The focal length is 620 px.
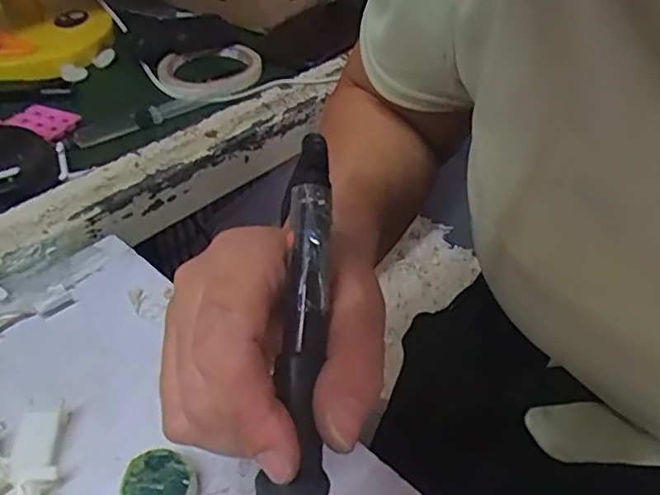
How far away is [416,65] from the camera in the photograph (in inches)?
13.45

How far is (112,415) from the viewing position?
0.322 meters

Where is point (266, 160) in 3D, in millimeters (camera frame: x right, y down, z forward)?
(-55, -74, 529)

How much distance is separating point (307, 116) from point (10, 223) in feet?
0.838

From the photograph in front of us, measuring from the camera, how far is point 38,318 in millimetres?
366

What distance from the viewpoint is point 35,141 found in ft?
1.559

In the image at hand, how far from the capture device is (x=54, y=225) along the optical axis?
1.342 feet

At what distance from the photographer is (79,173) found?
0.459 metres

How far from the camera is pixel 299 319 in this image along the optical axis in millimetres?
209

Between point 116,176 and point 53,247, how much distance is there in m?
0.078

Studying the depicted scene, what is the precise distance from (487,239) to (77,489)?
0.229 meters

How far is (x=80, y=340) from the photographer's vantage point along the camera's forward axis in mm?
355

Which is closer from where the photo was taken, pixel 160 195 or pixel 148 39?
pixel 160 195

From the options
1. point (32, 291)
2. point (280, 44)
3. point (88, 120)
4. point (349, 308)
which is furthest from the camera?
point (280, 44)

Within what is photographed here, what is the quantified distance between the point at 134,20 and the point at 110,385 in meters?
0.433

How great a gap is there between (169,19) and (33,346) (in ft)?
1.395

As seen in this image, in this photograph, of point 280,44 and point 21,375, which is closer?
point 21,375

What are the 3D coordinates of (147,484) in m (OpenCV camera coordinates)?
(-0.082, 0.106, 0.277)

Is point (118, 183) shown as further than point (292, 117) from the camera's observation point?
No

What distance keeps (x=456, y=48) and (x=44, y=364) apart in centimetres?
27.4

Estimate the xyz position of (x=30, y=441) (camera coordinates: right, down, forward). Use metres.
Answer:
(-0.144, 0.093, 0.297)

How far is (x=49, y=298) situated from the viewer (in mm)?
376

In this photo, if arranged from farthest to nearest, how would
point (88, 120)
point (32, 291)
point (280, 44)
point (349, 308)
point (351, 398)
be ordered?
point (280, 44) > point (88, 120) > point (32, 291) > point (349, 308) > point (351, 398)
